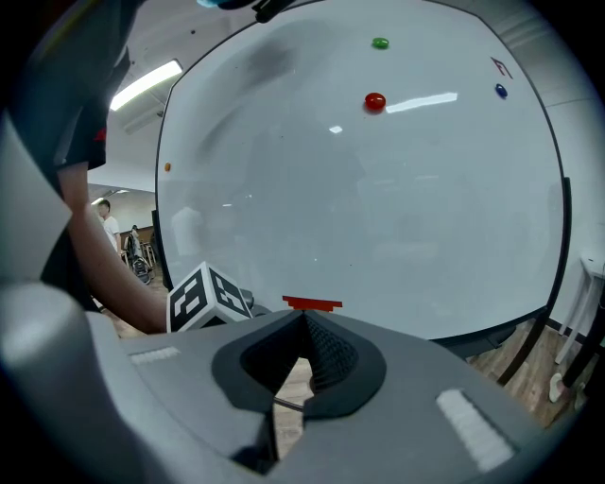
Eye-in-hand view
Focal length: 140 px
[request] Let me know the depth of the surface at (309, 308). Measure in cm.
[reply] Around 23.2cm.
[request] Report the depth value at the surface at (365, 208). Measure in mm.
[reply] Around 179mm.
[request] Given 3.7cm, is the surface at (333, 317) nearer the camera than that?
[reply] No.
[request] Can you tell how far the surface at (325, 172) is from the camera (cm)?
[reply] Around 18.7cm.
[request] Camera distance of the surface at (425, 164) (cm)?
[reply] Around 14.3cm.
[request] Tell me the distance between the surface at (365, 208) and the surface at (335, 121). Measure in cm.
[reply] Around 13.4cm.
